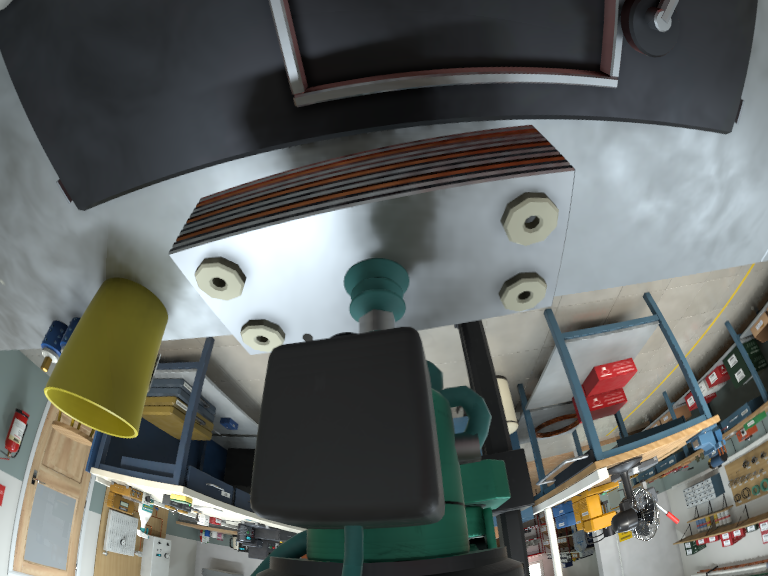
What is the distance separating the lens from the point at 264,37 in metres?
0.13

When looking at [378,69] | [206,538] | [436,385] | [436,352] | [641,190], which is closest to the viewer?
[436,385]

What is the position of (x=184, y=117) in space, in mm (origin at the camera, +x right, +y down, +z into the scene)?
(-107, -91, 153)

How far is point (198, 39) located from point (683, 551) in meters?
6.21

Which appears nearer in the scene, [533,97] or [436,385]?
[436,385]

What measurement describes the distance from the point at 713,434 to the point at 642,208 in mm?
1892

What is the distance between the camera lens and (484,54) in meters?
0.14

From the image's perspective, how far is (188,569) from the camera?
3397 mm

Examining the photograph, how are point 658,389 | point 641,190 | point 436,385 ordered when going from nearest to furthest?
point 436,385
point 641,190
point 658,389

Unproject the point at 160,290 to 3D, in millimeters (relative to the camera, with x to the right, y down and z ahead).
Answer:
(-202, 2, 277)

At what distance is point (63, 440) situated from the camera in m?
2.27

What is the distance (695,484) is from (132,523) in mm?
6803

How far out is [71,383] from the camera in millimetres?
182

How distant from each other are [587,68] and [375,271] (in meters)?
0.16

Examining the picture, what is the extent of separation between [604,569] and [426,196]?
548.5 cm

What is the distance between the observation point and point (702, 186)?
211 millimetres

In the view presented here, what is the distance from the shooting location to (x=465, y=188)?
0.11m

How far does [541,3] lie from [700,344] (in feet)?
12.06

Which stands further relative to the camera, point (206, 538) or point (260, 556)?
point (206, 538)

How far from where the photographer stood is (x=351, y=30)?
13.1 centimetres

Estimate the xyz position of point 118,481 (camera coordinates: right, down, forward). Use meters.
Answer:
(-1.352, 0.985, 1.253)

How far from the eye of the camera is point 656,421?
10.568ft

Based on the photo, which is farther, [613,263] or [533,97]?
[613,263]
